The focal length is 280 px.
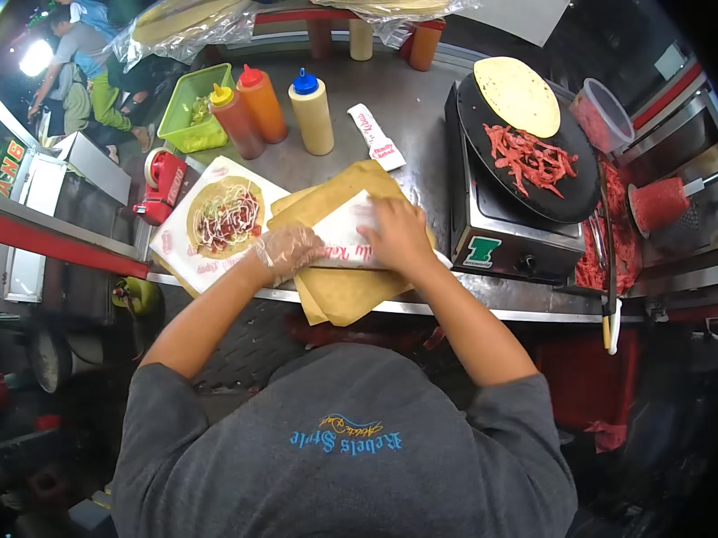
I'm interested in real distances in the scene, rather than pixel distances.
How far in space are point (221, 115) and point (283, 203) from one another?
206 mm

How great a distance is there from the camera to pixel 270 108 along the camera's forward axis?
0.426m

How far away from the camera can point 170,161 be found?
1.517 ft

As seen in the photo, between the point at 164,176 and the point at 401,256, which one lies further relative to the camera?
the point at 164,176

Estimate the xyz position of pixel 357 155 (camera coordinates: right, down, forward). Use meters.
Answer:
(0.000, -0.235, 0.537)

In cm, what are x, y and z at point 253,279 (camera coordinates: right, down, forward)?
(-16.4, 1.6, 40.7)

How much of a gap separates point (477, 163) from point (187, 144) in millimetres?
625

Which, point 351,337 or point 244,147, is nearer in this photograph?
point 244,147

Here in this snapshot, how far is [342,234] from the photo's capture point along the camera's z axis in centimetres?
50.5

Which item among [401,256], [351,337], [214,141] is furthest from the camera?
[351,337]

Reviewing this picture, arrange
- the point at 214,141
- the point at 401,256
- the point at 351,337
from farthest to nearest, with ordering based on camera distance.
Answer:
the point at 351,337, the point at 214,141, the point at 401,256

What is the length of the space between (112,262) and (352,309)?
0.559m

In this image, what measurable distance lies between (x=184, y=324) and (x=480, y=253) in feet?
1.576

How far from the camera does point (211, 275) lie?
1.596 feet

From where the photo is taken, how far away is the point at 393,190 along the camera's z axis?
49.6 centimetres

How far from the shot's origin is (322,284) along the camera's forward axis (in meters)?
0.486

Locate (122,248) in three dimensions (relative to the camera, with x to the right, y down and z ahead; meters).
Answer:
(-0.522, -0.048, 0.444)

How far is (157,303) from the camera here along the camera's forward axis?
139.5 cm

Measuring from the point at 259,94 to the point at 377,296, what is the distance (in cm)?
41.1

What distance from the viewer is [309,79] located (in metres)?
0.344

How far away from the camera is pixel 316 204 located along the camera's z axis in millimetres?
508

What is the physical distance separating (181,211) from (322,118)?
13.91 inches

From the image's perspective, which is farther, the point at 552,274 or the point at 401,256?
the point at 552,274
